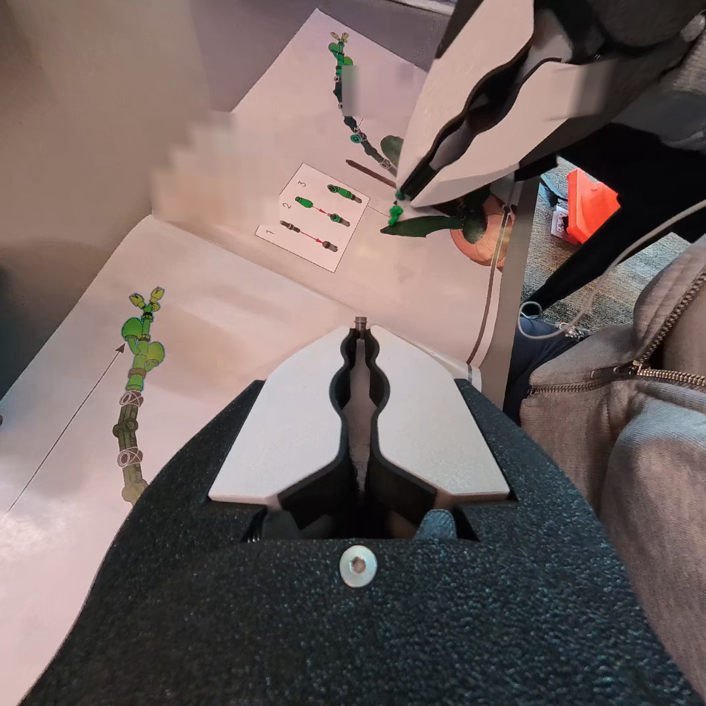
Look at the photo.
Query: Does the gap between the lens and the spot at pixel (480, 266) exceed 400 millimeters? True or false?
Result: False
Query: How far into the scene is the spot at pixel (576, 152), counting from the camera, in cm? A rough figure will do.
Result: 25 centimeters.
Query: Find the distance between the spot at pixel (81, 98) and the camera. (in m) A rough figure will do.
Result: Approximately 0.15 meters.
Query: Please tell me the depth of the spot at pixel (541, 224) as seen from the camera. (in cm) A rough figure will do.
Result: 122 centimeters or so.
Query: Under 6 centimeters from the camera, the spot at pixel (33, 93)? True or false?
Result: False
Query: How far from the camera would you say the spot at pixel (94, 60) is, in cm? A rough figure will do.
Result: 16 centimeters.
